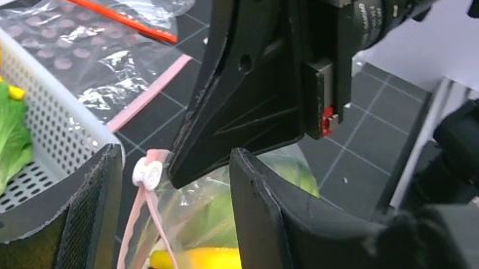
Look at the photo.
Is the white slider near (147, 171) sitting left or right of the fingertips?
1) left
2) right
1)
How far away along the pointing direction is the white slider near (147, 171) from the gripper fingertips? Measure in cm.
2.1 centimetres
